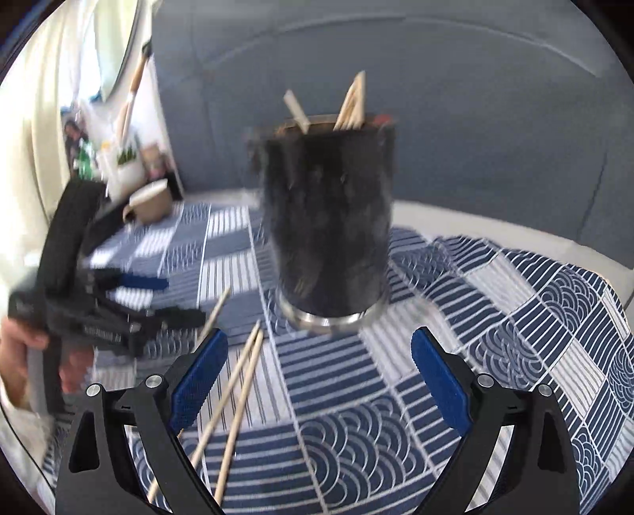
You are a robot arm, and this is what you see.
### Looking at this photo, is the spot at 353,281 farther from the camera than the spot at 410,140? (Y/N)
N

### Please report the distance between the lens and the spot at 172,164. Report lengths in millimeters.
Approx. 549 millimeters

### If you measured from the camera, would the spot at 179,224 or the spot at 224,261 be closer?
The spot at 224,261

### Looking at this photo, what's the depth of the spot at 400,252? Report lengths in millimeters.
Approx. 289 millimeters

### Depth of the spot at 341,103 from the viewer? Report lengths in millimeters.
Approx. 317 millimeters

